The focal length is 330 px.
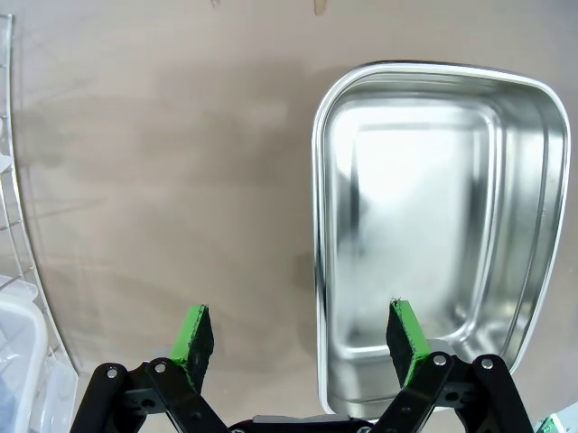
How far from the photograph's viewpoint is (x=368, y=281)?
0.189 m

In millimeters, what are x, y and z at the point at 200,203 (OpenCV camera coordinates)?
(-50, -8, 178)

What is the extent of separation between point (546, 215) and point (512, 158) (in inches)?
1.61

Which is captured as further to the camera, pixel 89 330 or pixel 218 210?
pixel 89 330

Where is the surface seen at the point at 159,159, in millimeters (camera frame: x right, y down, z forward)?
(-72, -32, 170)

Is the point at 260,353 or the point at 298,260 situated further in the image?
the point at 260,353

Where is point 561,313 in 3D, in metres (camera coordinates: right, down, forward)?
(0.238, 0.085, 0.206)

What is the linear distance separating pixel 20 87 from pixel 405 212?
26.2cm

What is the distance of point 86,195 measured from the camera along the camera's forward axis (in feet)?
0.579

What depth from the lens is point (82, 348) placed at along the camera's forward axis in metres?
0.215

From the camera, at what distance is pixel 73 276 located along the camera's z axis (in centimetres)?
19.4

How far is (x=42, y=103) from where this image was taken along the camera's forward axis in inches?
6.21

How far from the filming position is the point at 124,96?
0.159 m

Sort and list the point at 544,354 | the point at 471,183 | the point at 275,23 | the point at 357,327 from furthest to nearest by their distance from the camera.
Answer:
the point at 544,354 → the point at 357,327 → the point at 471,183 → the point at 275,23

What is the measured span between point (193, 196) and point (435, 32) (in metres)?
0.163

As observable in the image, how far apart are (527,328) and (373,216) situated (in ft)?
0.382

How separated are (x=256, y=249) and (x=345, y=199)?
0.187ft

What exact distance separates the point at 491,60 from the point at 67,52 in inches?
10.01

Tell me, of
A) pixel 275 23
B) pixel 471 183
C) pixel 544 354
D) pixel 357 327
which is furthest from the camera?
pixel 544 354

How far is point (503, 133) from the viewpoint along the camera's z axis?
0.157 meters

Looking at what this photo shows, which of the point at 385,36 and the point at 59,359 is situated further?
the point at 59,359

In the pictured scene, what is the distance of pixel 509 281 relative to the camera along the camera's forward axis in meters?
0.165

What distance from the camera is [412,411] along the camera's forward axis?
7.1 centimetres
